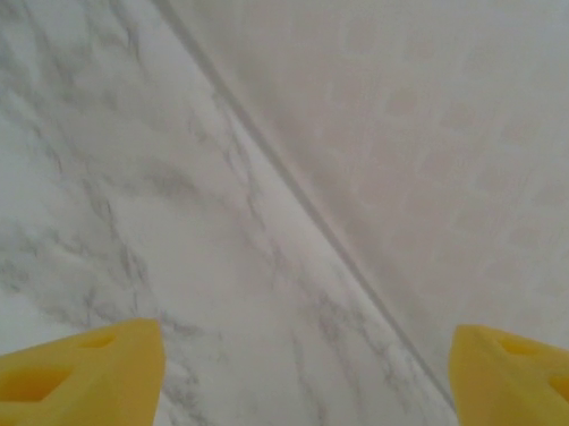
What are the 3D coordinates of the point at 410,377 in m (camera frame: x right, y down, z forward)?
(0.135, 0.175, 0.468)

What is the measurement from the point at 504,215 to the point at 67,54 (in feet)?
1.19

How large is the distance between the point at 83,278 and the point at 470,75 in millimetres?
302

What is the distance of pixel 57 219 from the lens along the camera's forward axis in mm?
251

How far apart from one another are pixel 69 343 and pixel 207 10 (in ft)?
1.23

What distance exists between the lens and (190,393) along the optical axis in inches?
10.83

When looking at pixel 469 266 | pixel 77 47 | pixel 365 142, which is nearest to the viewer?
pixel 77 47

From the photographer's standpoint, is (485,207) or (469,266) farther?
(469,266)

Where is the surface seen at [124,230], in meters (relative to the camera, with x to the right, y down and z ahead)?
(-0.099, 0.011, 0.279)

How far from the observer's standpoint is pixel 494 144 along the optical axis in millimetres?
352

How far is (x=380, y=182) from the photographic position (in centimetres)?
41.8

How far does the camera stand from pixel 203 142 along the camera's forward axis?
356mm

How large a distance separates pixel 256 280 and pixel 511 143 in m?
0.23

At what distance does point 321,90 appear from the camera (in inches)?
15.37

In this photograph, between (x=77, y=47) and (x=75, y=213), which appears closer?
(x=75, y=213)

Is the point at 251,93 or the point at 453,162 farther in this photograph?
the point at 251,93

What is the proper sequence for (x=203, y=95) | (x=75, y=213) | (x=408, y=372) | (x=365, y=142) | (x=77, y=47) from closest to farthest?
1. (x=75, y=213)
2. (x=77, y=47)
3. (x=203, y=95)
4. (x=365, y=142)
5. (x=408, y=372)

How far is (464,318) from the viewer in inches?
18.45

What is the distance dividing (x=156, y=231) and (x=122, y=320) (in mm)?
62

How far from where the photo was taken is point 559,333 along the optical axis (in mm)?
428

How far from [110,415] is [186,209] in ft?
0.83

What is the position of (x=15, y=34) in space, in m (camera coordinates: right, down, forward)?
(-0.161, -0.107, 0.269)

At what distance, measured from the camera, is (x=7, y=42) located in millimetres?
264
